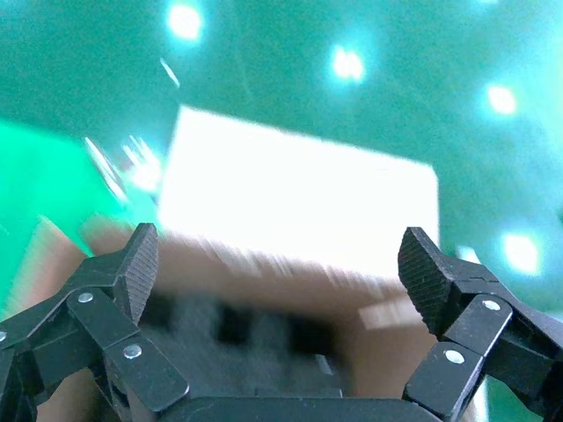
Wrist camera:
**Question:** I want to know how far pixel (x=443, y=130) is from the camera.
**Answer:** 0.601 m

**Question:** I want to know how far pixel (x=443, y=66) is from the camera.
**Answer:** 0.641 m

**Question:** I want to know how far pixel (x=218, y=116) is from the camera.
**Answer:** 0.533 m

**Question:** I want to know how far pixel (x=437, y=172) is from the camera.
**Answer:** 0.577 m

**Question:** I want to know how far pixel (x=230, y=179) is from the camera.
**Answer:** 0.508 m

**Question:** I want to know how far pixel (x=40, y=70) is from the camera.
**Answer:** 0.499 m

